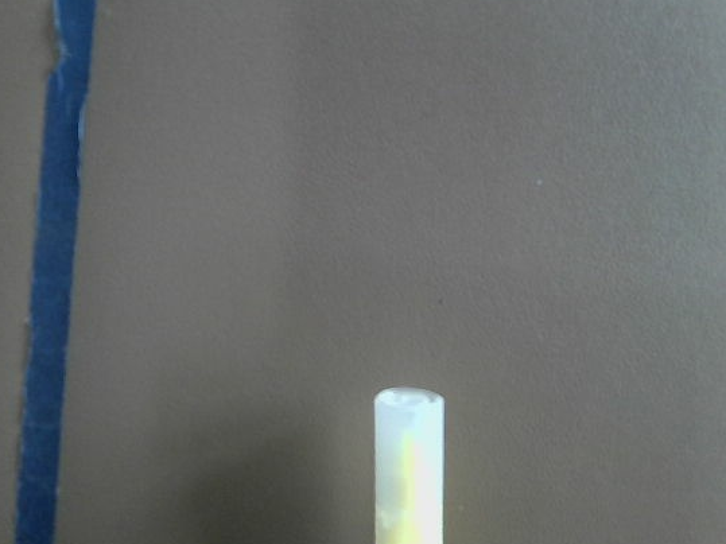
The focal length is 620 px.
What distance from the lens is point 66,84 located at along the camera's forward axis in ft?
0.49

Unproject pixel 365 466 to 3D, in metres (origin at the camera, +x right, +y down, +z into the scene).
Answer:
(0.001, 0.049, 0.157)

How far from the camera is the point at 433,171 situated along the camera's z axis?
154mm

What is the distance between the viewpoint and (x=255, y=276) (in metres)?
0.15

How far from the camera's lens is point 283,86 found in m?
0.15

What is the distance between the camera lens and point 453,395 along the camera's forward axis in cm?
15.7

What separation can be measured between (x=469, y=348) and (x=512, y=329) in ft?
0.04

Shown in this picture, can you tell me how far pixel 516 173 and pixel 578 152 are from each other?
1.6 cm

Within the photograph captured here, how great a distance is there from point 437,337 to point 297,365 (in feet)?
0.12

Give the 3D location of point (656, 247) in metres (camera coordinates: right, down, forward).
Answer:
(0.073, -0.006, 0.157)

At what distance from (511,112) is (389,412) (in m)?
0.08

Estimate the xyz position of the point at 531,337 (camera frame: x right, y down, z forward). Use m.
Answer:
(0.042, 0.016, 0.157)

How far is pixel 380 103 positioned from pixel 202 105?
1.70 inches

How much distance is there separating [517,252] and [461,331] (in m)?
0.02

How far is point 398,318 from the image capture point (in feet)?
0.51

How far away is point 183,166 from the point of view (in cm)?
15.1

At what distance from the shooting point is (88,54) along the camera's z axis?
0.15 m

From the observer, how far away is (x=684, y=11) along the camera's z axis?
0.505 feet
